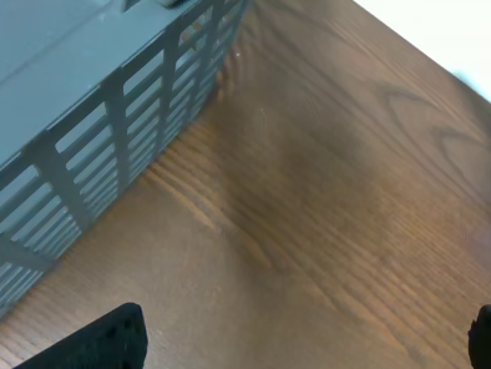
With respect to the gripper tips, the lateral displacement of the grey slatted plastic basket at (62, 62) is 6.6 cm left.
Relative to where the jaws point in the wrist view, the grey slatted plastic basket is 5.3 cm up.
Projected onto the approach axis, the distance from the fingertips to the grey slatted plastic basket comes to 4.3 cm.
